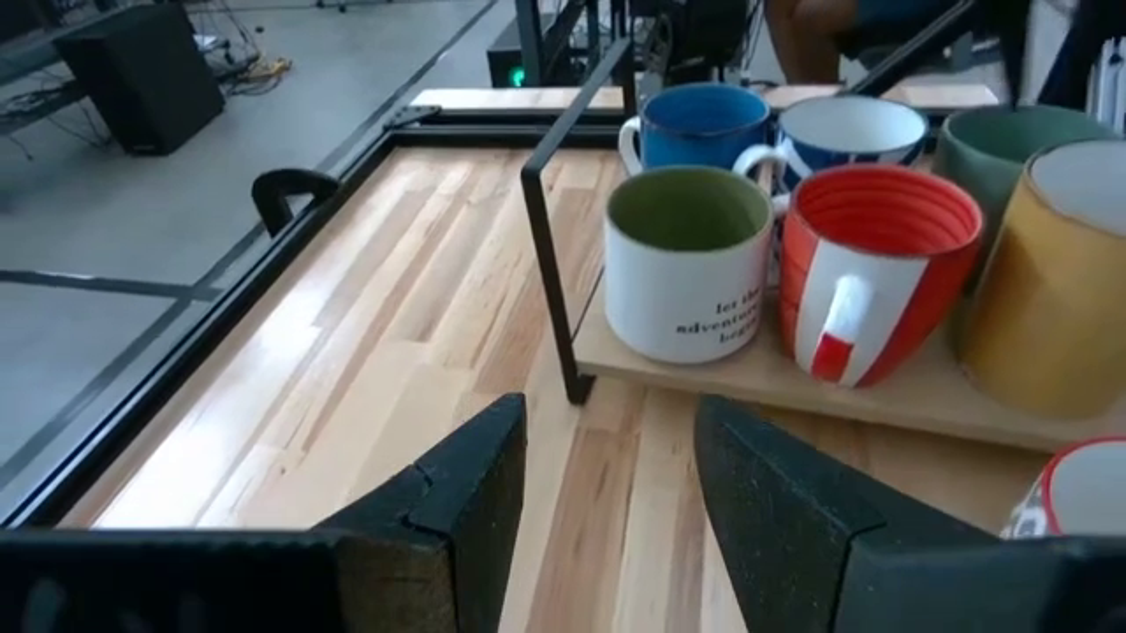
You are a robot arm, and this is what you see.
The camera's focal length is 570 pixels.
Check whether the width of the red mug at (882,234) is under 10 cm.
yes
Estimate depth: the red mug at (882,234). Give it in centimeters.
31.4
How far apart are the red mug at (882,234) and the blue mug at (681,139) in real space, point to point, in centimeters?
13.2
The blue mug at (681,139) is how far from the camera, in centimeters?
36.3
